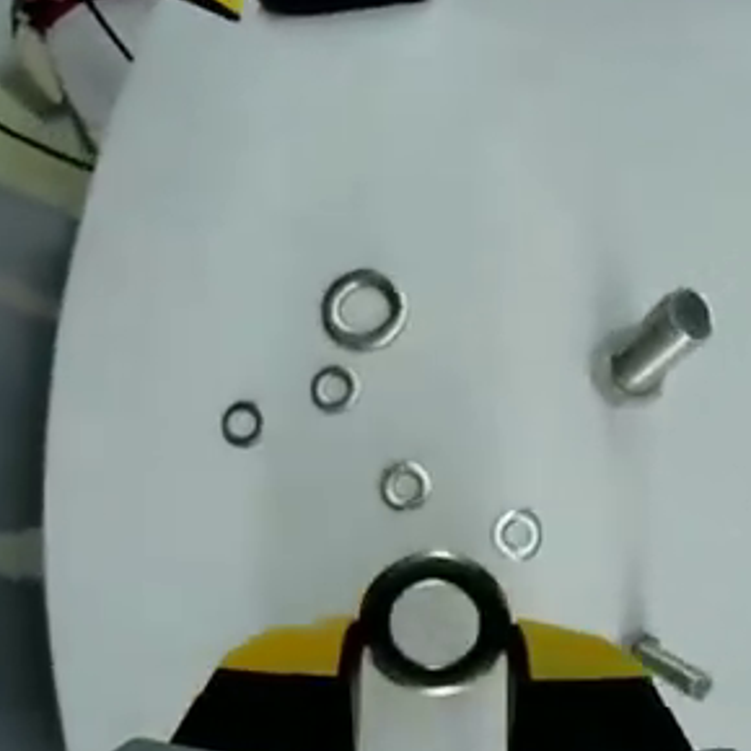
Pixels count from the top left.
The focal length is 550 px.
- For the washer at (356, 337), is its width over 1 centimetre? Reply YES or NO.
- YES.
